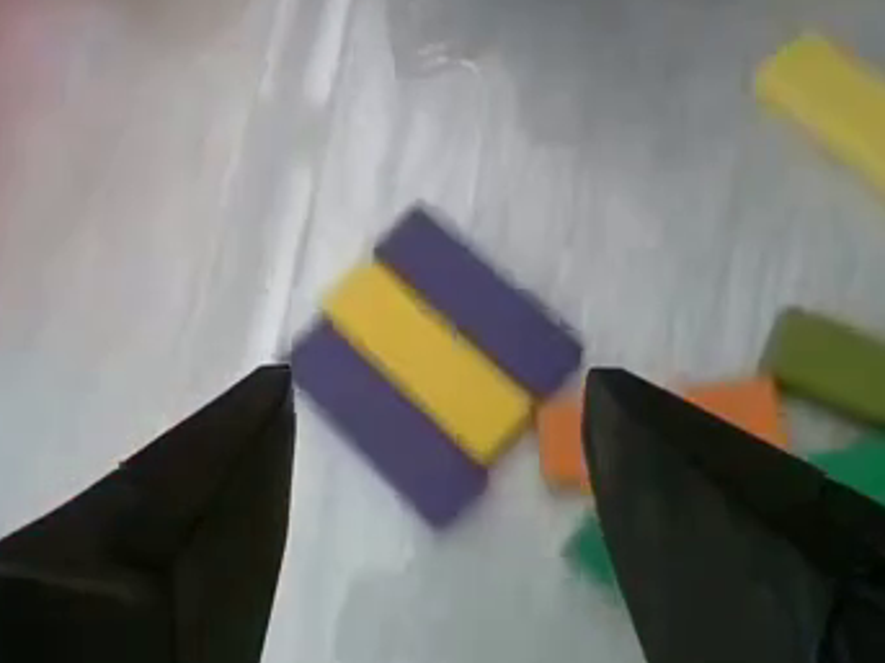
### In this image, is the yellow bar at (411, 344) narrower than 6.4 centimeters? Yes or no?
yes

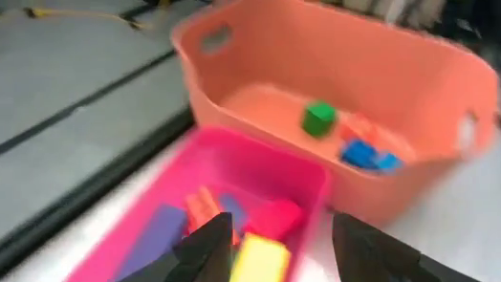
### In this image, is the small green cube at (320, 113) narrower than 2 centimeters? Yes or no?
no

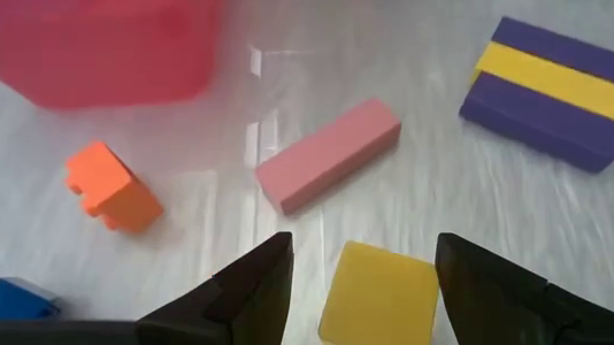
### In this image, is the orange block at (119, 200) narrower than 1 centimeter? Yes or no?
no

